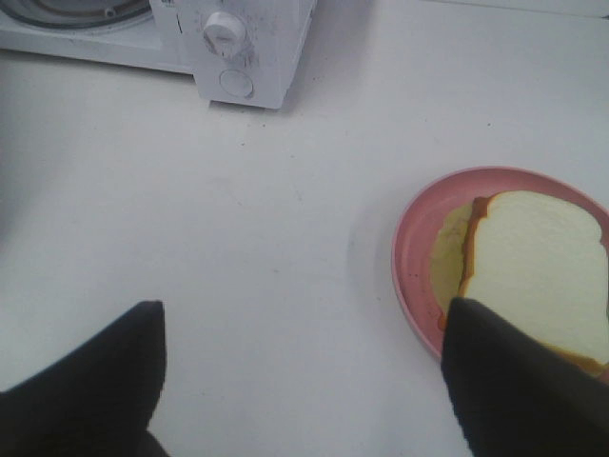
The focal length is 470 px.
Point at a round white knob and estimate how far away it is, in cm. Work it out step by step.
Location: (225, 33)
Endpoints: (206, 24), (245, 46)
Span in pixels = sqrt((245 - 206)**2 + (46 - 24)**2) = 45 px
True span ~ 3.8 cm
Distance = focal length * true span / span in pixels = 470 * 3.8 / 45 = 39.7 cm
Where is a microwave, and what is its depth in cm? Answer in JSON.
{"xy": [240, 47], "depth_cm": 43.5}
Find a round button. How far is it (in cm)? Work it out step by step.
Location: (238, 85)
Endpoints: (221, 83), (252, 83)
Span in pixels = 252 - 221 = 31 px
True span ~ 3.4 cm
Distance = focal length * true span / span in pixels = 470 * 3.4 / 31 = 51.5 cm
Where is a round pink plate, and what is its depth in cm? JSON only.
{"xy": [420, 224], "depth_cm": 43.1}
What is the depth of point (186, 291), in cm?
41.4
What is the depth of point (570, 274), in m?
0.36
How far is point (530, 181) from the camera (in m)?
0.44
